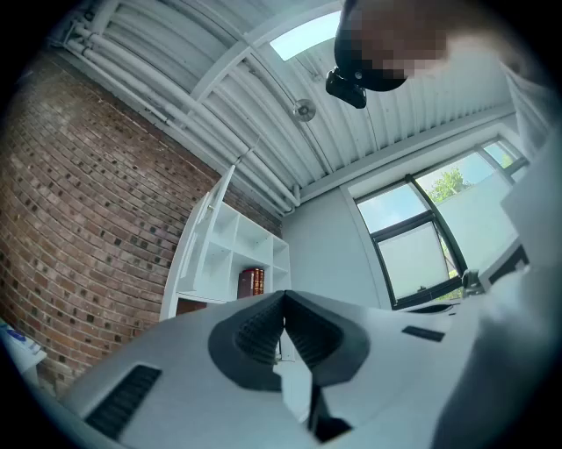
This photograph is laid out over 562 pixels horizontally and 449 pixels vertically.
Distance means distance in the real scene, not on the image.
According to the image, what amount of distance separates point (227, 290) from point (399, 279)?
5.418 ft

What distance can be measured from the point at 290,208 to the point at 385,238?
1.303m

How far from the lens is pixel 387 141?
1355mm

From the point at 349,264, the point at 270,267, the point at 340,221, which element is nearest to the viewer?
the point at 270,267

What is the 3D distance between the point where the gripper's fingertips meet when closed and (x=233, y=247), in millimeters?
828

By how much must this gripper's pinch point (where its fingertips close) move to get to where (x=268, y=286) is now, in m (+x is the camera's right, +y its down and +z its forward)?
(-0.114, 0.446, 0.911)

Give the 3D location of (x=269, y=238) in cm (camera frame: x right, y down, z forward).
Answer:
(-11.7, 12.5, 127.5)

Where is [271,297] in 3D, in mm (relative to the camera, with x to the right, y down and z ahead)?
(-8, 59, 100)

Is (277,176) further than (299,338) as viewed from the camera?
Yes

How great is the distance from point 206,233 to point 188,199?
834 millimetres

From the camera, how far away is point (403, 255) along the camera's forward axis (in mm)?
1163

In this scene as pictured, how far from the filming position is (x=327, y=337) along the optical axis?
6.1 cm

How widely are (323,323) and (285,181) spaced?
80.74 inches

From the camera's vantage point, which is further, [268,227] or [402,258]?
[268,227]

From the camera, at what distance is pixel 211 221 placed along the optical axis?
0.465 metres

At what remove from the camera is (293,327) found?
0.094 meters

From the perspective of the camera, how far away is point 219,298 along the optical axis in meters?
0.637

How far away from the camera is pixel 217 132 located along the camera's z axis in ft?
3.866

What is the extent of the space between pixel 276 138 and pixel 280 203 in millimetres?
831

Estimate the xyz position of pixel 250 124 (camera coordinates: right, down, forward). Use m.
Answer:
(-0.353, -1.164, 1.298)

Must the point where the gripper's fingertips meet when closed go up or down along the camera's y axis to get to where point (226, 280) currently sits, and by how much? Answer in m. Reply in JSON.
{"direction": "down", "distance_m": 0.277}

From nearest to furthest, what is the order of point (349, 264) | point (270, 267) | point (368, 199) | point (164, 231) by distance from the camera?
point (164, 231)
point (270, 267)
point (349, 264)
point (368, 199)

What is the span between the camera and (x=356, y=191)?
5.604ft

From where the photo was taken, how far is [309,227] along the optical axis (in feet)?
5.831

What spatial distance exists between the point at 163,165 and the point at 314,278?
1.876 m

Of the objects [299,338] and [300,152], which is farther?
[300,152]

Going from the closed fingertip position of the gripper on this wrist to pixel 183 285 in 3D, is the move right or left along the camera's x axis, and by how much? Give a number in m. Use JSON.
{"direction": "left", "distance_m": 0.373}
